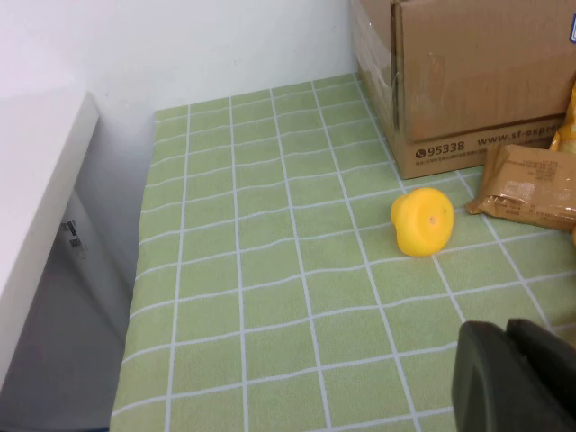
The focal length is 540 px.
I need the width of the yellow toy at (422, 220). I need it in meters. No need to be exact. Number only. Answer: 0.04
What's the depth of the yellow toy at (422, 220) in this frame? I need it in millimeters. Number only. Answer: 382
